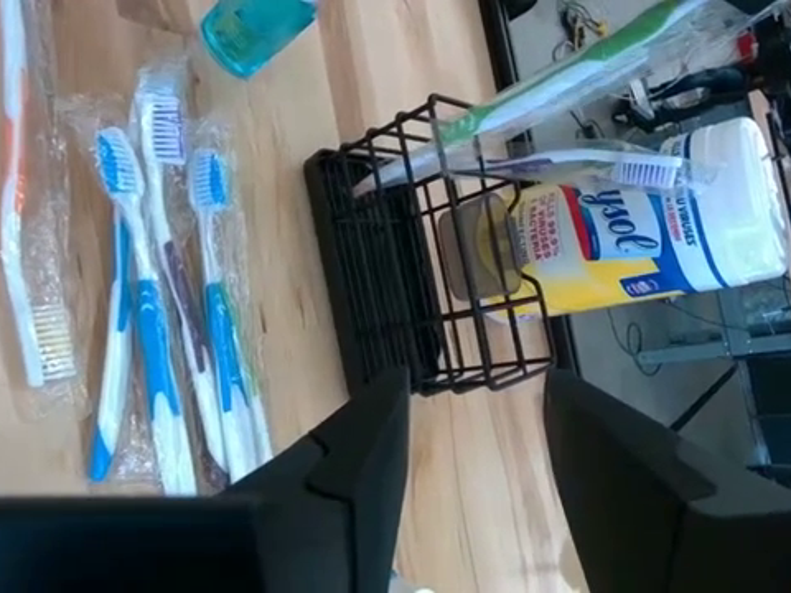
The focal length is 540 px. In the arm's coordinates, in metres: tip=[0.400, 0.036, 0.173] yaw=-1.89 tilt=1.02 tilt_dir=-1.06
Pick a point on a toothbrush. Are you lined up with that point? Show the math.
Toothbrush: at (117, 158)
Spot straight below the gripper: (138, 430)
Error right in the image ≈ -0.033 m
Error up in the image ≈ 0.107 m
Image right, in the arm's axes = (cos(yaw), sin(yaw)) = (cos(-1.89), sin(-1.89)) = (-0.314, -0.949)
Image up, in the arm's axes = (-sin(yaw), cos(yaw)) = (0.949, -0.314)
Move = error right * image right + error up * image up = -0.033 * (-0.314, -0.949) + 0.107 * (0.949, -0.314) = (0.112, -0.002) m
Target = tip + move = (0.400, 0.036) + (0.112, -0.002) = (0.512, 0.034) m
Length of the move = sqrt(0.112^2 + (-0.002)^2) = 0.112 m
Lined up (within 0.02 m)? 0.112 >= 0.02, so no
